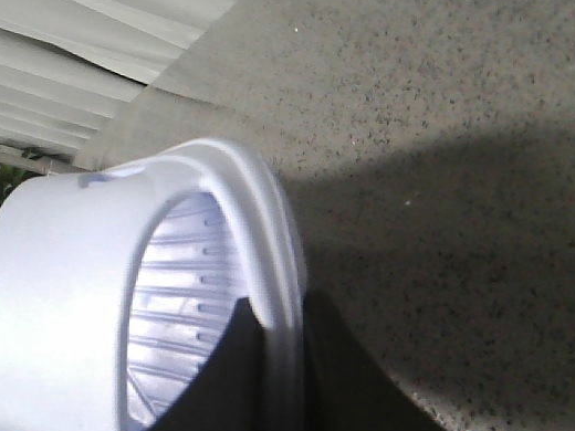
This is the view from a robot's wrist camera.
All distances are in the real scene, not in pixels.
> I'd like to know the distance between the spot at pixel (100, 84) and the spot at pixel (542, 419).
952 mm
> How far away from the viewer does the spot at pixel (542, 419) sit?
179 mm
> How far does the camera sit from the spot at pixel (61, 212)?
144 mm
